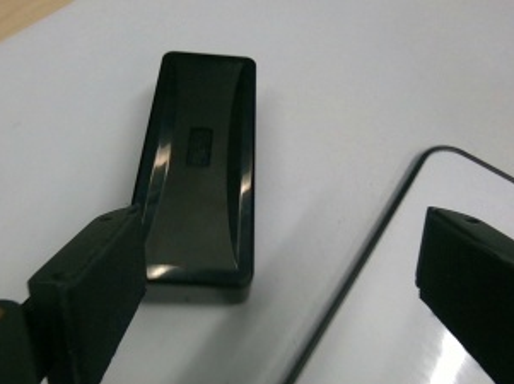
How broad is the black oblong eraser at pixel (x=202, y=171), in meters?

0.049

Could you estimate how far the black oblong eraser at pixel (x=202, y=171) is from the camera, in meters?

0.160

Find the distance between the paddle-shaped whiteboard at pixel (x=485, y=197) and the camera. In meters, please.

0.195

